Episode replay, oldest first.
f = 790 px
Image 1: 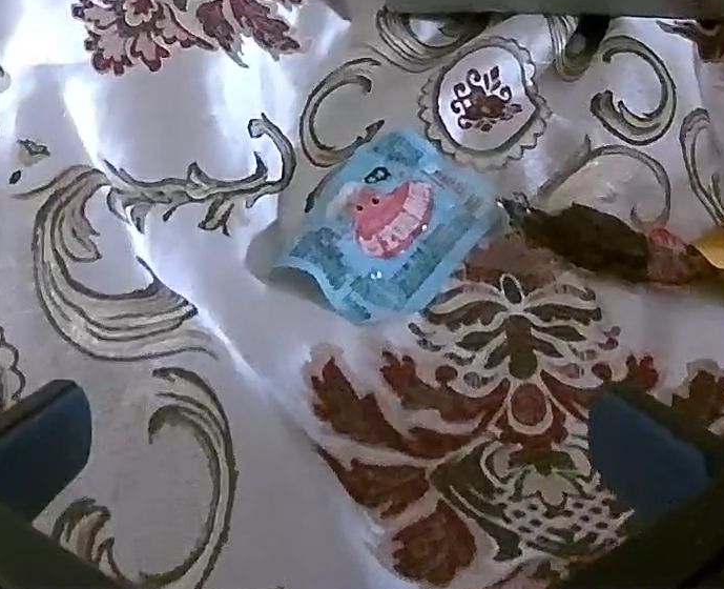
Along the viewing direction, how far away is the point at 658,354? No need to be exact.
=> 28 cm.
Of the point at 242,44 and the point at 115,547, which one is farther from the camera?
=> The point at 242,44.
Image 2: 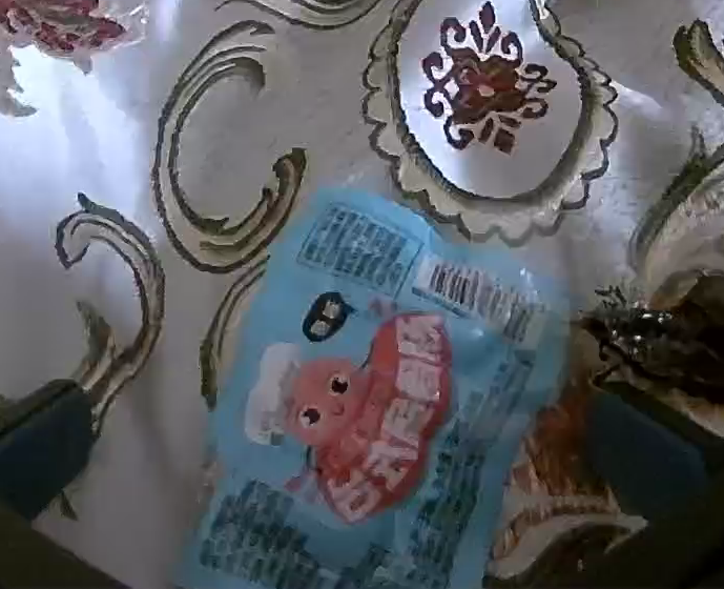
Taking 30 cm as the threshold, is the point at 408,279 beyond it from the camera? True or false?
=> False.
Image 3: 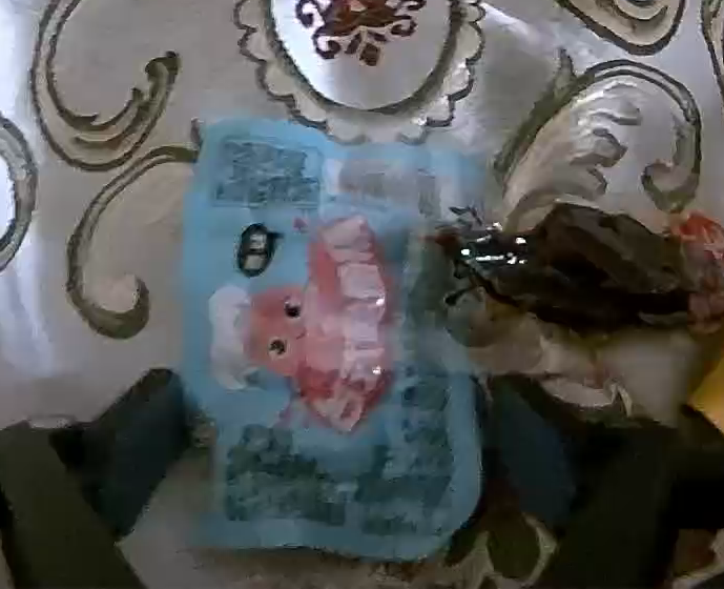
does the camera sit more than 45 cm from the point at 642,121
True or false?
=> False.
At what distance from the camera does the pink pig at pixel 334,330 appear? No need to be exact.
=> 15 cm.
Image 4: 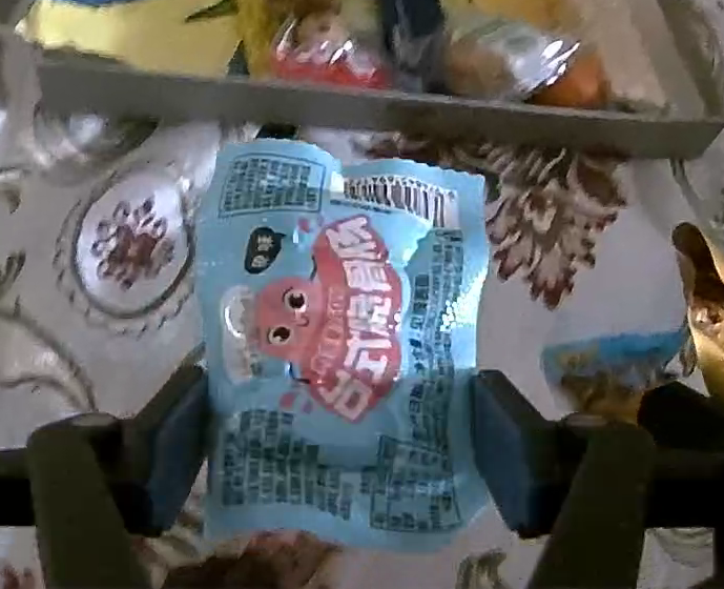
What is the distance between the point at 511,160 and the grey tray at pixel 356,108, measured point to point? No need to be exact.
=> 8 cm.
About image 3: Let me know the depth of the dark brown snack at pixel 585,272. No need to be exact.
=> 17 cm.
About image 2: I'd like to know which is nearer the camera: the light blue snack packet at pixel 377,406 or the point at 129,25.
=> The light blue snack packet at pixel 377,406.
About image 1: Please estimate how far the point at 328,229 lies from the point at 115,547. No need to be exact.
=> 15 cm.
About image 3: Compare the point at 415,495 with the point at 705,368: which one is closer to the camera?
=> The point at 415,495.
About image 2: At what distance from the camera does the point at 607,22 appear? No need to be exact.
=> 19 cm.
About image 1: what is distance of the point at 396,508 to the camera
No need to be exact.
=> 22 cm.
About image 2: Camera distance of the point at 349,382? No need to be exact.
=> 15 cm.
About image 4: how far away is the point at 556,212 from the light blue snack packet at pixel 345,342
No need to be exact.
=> 24 cm.
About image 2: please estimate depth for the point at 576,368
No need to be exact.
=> 16 cm.
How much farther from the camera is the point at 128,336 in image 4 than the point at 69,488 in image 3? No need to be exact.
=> 21 cm.
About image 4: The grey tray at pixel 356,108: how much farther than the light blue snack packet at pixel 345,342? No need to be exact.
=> 19 cm.
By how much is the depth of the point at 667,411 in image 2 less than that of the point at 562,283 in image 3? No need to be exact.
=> 5 cm.
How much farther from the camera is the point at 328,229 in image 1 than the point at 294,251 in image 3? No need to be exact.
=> 14 cm.
